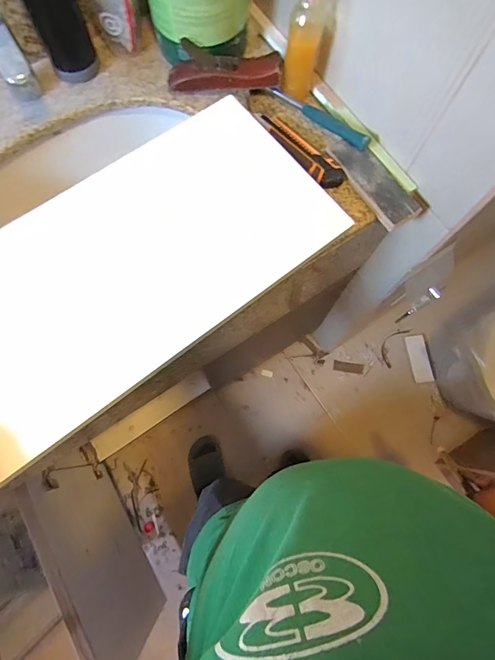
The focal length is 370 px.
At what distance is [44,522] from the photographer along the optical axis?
2.445ft

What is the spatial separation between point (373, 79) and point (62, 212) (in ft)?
1.746

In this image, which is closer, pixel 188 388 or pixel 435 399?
pixel 188 388

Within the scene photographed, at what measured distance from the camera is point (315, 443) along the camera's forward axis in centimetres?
137.4

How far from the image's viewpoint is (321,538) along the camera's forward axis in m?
0.262

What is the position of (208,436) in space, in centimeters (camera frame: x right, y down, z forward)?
(-13.9, 37.4, 131.7)

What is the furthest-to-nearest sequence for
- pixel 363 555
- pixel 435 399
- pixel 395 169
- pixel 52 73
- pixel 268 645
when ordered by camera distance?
pixel 435 399, pixel 52 73, pixel 395 169, pixel 363 555, pixel 268 645

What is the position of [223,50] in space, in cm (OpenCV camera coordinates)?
(-4.1, -48.5, 64.8)

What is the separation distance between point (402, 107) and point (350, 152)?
93 millimetres

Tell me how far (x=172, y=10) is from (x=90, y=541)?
3.429 ft

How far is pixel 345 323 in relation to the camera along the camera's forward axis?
44.10 inches

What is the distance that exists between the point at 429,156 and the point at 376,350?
0.972 metres

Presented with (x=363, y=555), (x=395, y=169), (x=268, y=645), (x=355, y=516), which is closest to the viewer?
(x=268, y=645)

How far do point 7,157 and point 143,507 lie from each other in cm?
110.7

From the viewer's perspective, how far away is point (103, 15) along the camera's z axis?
0.611 meters

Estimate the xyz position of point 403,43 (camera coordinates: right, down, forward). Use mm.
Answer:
(209, -383, 499)

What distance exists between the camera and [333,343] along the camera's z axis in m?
1.434

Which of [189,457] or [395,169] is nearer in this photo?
[395,169]

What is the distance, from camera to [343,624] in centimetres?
19.3

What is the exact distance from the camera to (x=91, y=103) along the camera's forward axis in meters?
0.657

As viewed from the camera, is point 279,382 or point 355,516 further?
point 279,382

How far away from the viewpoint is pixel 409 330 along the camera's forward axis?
1.471m

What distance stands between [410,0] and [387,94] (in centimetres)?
11.3
